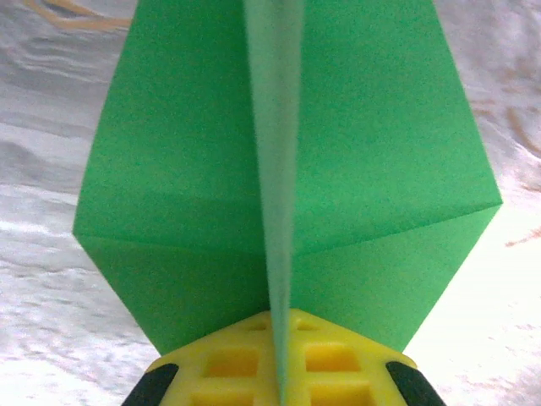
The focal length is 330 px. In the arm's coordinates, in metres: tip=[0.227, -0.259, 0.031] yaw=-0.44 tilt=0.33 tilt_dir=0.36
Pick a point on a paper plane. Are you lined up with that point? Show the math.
Paper plane: at (169, 169)
Where the gripper would land: (267, 298)
Gap right in the picture ≈ -0.026 m
Gap up in the picture ≈ 0.045 m
Picture right, in the arm's axes = (cos(yaw), sin(yaw)) = (cos(-0.44), sin(-0.44)) = (0.905, -0.426)
Picture up, in the arm's axes = (-sin(yaw), cos(yaw)) = (0.426, 0.905)
Move = gap right × picture right + gap up × picture up = -0.026 × (0.905, -0.426) + 0.045 × (0.426, 0.905) = (-0.004, 0.052) m
New position = tip + move = (0.227, -0.259) + (-0.004, 0.052) = (0.223, -0.207) m
Length of the move = √((-0.004)² + 0.052²) = 0.052 m
Lined up (within 0.02 m)? 0.052 ≥ 0.02, so no
